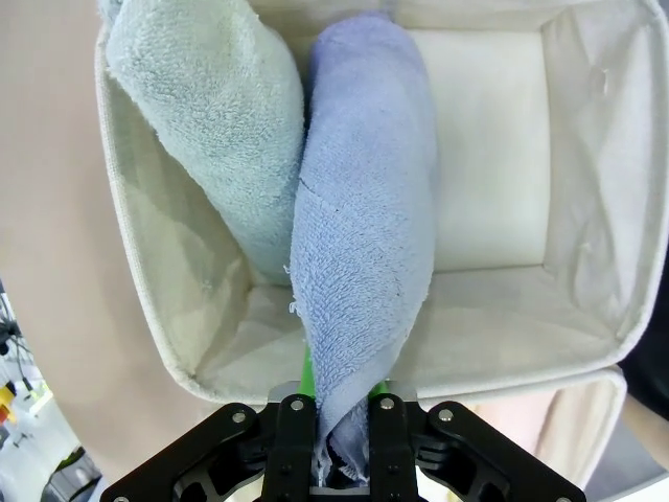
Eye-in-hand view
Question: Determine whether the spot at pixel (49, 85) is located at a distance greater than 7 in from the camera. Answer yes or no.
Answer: Yes.

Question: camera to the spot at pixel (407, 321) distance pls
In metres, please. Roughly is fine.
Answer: ~0.13 m.

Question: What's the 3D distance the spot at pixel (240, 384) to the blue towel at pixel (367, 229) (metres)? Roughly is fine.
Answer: ~0.13 m.

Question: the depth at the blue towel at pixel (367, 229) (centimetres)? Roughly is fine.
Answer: ~13 cm.

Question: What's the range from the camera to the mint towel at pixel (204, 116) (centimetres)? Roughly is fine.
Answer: ~13 cm.

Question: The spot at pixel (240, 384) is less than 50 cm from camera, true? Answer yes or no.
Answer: Yes.

